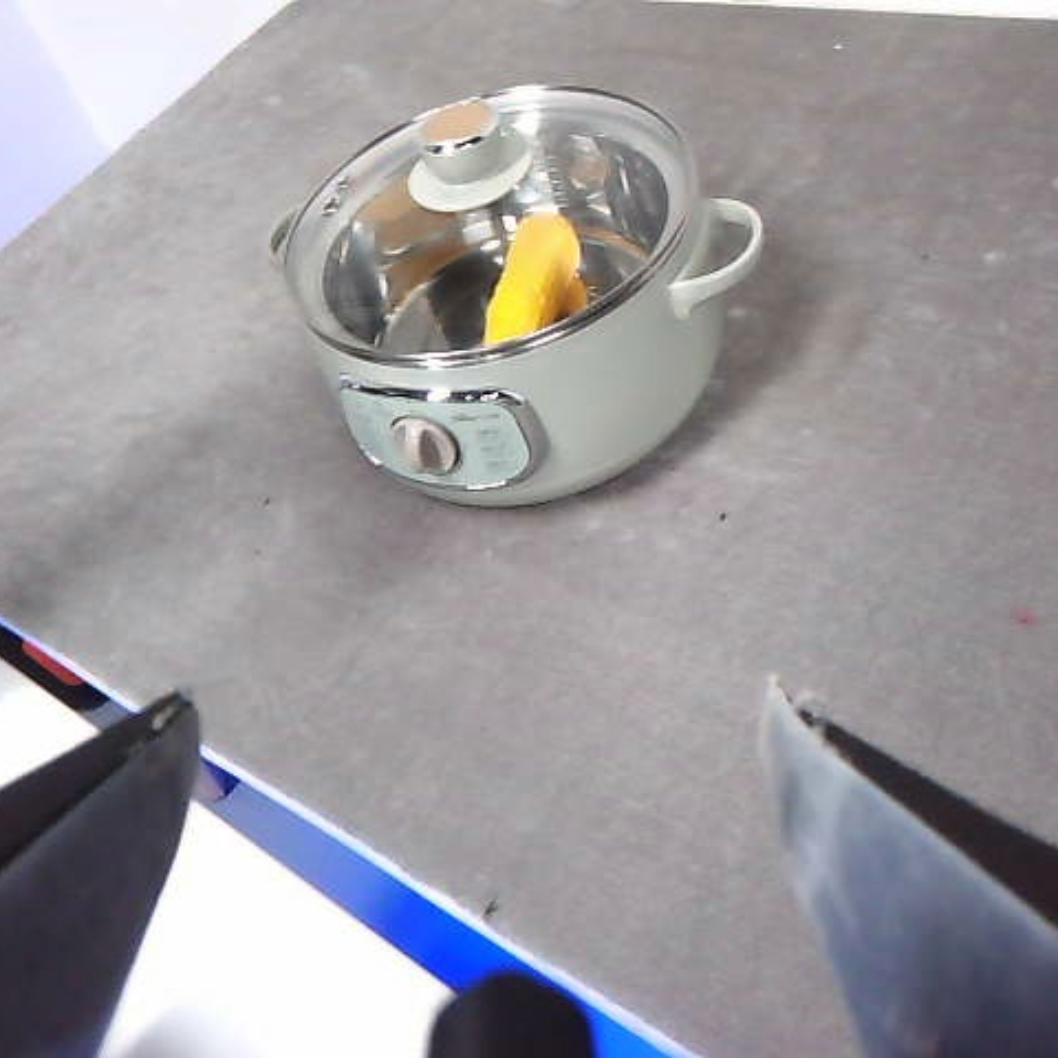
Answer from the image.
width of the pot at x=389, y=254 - 9 in.
